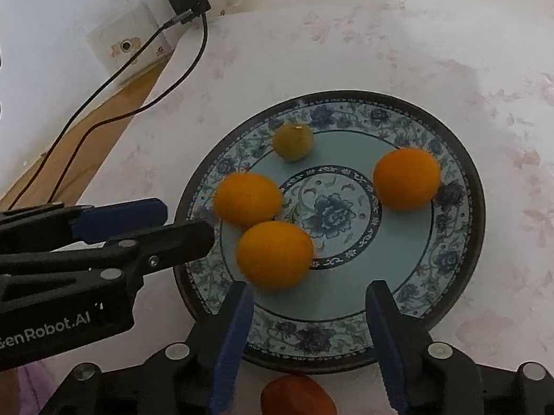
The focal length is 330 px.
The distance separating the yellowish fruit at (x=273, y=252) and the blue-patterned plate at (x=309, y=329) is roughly 41 millimetres.
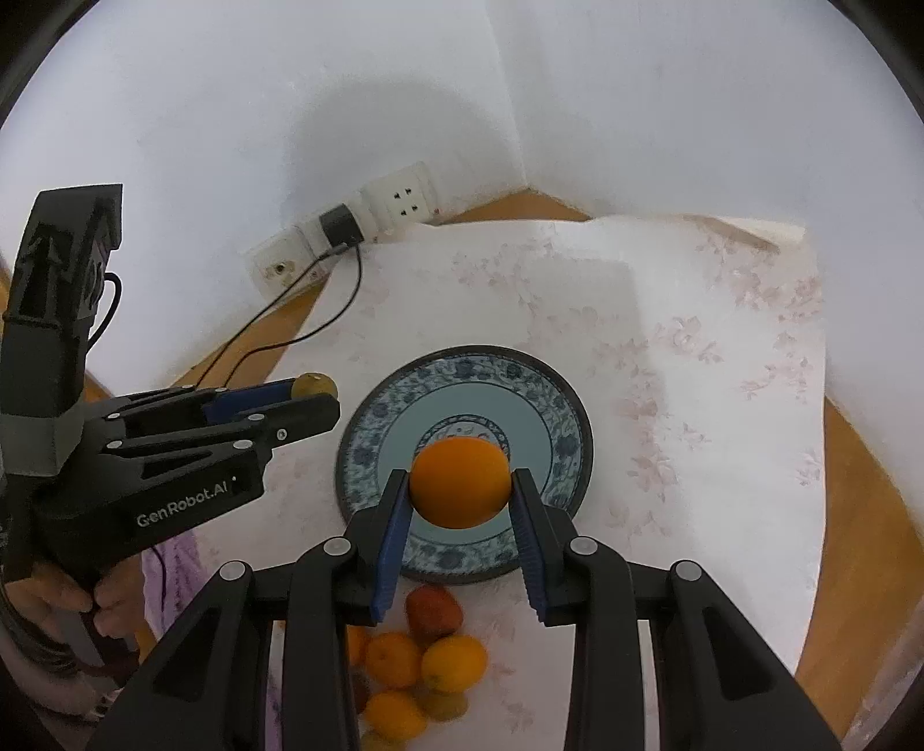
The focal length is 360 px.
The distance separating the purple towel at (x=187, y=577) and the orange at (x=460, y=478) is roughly 305 millimetres.
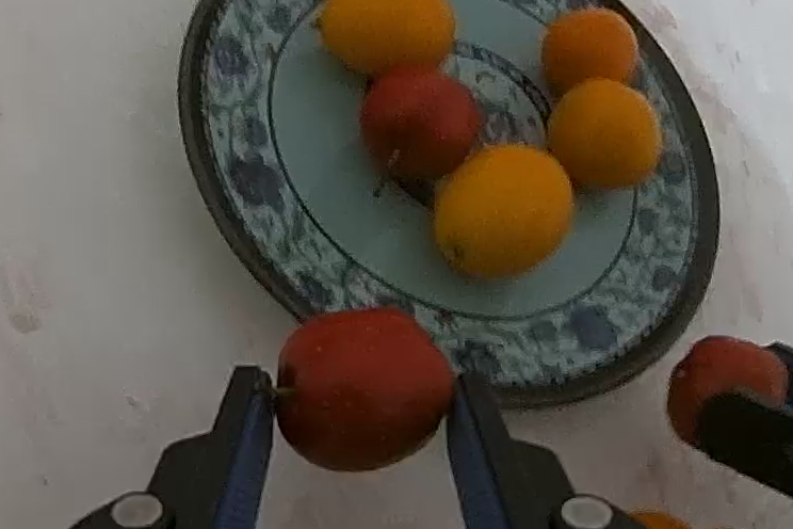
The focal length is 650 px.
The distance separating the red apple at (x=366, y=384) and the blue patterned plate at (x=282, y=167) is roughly 82 millimetres.
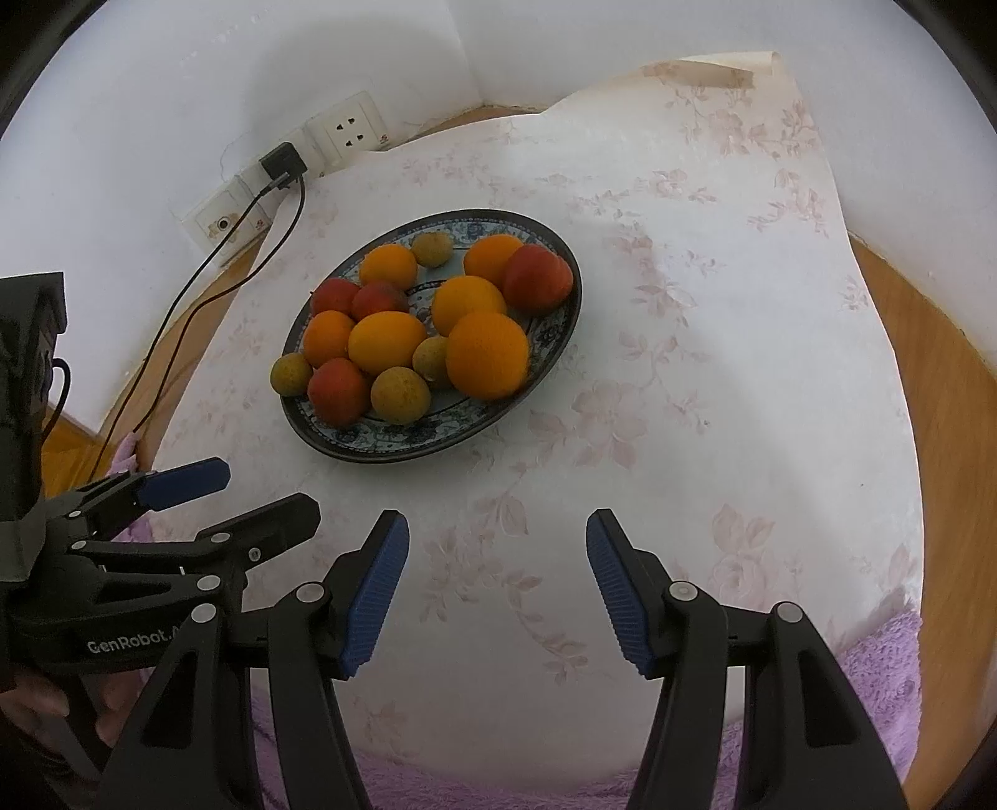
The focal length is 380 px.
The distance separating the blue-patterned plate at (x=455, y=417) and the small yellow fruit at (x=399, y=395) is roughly 26 millimetres.
